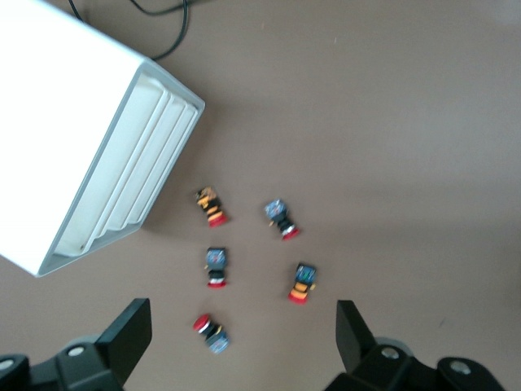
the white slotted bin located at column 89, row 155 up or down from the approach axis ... up
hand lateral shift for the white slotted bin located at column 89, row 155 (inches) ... 7.1 left
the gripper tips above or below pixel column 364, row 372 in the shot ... above
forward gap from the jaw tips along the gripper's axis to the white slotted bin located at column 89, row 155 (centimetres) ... 18.8
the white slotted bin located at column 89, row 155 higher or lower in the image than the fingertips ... higher
